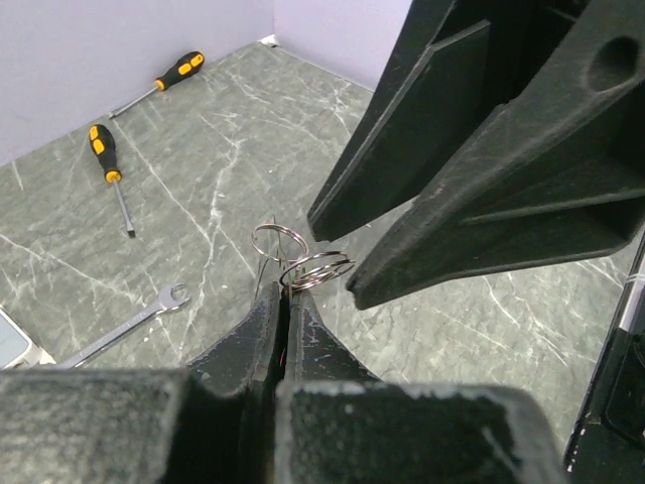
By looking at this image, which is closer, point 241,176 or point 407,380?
point 407,380

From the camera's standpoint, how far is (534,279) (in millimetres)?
502

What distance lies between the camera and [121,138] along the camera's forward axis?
606 mm

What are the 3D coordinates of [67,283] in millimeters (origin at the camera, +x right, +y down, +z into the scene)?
(-270, 44, 448)

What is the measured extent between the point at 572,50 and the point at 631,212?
0.055 metres

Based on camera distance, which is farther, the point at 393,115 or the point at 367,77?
the point at 367,77

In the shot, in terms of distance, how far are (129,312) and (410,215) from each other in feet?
1.301

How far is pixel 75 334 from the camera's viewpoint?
0.412 m

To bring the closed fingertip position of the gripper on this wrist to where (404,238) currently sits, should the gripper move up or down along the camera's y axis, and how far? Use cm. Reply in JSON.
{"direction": "up", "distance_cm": 1.9}

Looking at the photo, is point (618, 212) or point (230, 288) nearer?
point (618, 212)

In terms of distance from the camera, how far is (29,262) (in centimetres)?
46.1

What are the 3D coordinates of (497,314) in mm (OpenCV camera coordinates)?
(186, 77, 468)

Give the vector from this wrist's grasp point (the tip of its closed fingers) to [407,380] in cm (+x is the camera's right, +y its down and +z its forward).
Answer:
(9.1, 11.2, 26.3)

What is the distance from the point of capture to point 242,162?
0.592m

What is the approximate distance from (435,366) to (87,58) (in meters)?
0.591

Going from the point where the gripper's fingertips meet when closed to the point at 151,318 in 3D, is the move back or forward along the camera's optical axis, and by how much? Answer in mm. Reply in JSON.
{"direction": "forward", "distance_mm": 282}

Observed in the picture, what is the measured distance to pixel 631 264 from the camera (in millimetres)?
529

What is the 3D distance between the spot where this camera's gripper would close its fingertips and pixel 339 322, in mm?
305

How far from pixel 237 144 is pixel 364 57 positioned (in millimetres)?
311

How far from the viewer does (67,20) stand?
0.538m

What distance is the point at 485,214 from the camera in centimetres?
11.2

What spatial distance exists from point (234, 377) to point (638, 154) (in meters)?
0.108

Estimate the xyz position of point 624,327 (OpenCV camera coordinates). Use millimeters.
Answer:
(320, 91, 466)

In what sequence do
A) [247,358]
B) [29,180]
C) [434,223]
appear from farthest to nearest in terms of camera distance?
1. [29,180]
2. [434,223]
3. [247,358]

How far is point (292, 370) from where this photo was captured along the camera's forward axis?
0.262ft

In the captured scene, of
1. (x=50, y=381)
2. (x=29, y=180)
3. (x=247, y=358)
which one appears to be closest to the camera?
(x=50, y=381)

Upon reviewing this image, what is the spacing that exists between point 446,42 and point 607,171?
5.2 cm
